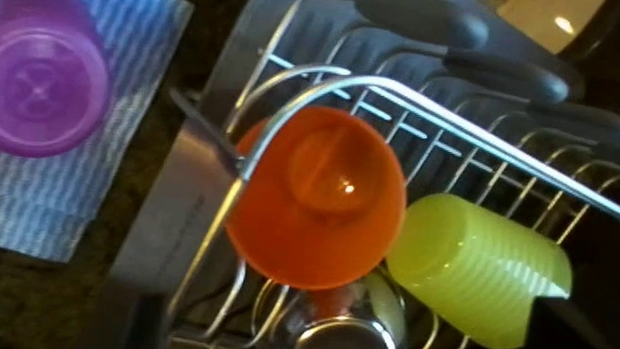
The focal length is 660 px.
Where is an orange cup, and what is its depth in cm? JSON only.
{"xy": [317, 215], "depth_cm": 34.4}
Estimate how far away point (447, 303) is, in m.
0.371
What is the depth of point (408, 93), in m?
0.267
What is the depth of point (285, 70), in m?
0.311
